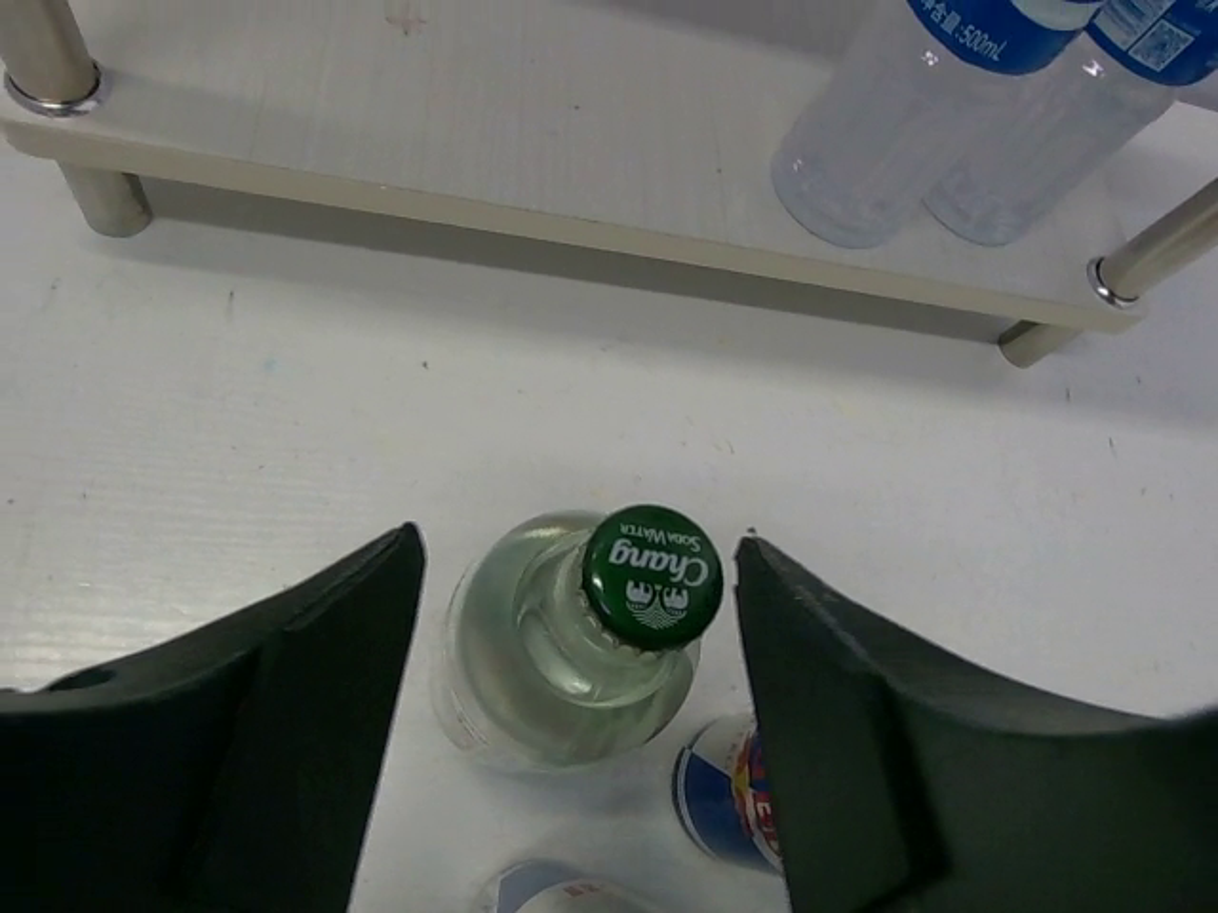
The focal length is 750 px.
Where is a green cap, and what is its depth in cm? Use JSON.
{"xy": [653, 571], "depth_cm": 13.4}
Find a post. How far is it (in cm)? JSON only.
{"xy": [52, 77], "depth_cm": 24.4}
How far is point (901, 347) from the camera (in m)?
0.403
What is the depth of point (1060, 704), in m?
0.069
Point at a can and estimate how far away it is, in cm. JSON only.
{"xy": [720, 784], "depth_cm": 24.1}
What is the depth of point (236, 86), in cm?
27.4
